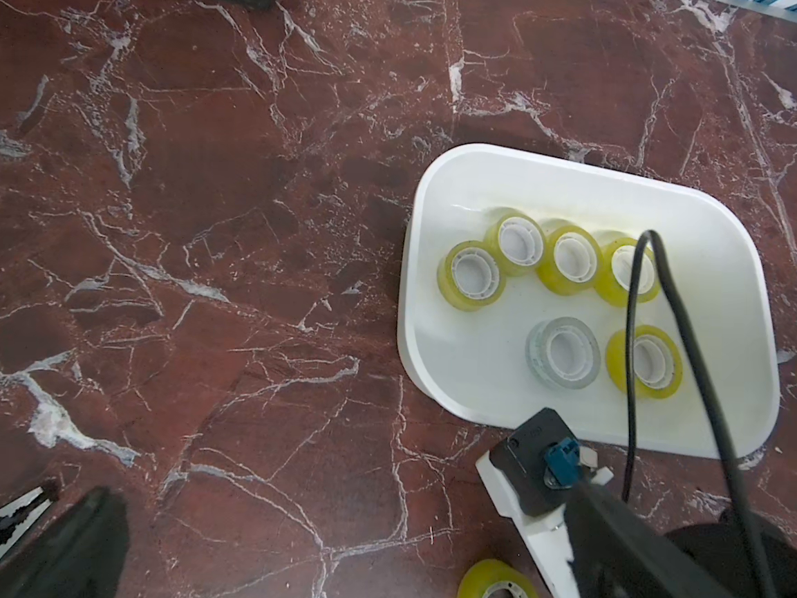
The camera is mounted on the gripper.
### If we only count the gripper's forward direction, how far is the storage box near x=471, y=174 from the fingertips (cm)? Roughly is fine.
approx. 25 centimetres

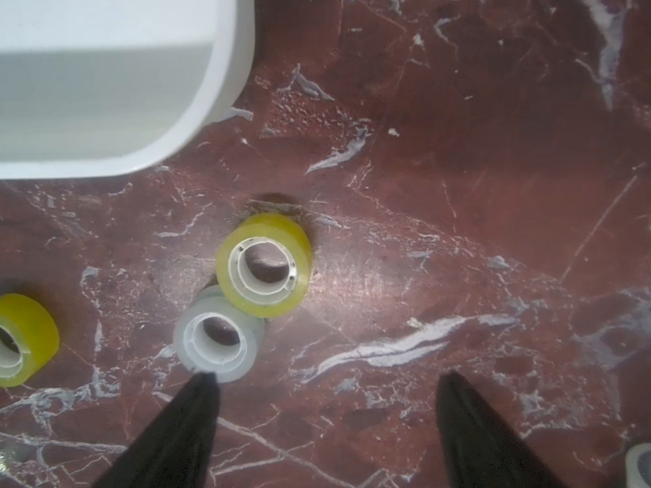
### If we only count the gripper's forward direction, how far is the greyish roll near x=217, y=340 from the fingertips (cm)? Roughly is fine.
approx. 8 centimetres

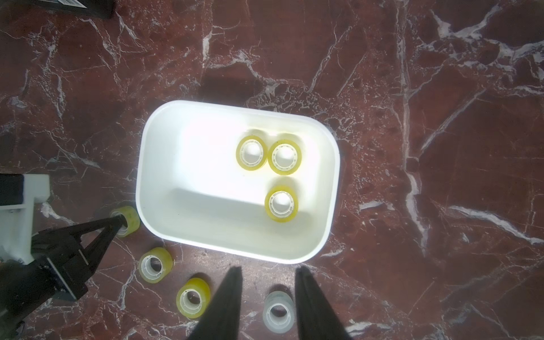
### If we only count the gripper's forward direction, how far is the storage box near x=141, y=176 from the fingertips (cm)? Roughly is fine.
approx. 15 centimetres

